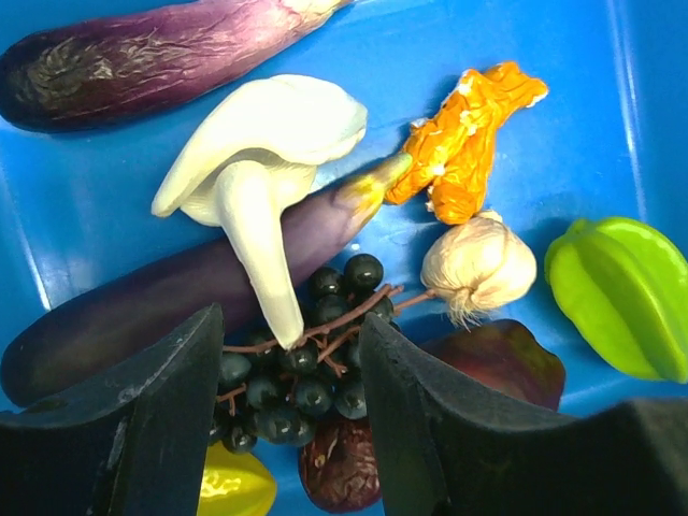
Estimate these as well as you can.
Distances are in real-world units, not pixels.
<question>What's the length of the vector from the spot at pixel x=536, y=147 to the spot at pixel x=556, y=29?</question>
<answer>About 0.060 meters.</answer>
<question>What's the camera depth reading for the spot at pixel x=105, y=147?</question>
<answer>0.216 meters or so.</answer>
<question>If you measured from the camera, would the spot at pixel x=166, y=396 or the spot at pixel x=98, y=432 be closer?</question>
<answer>Closer: the spot at pixel x=98, y=432</answer>
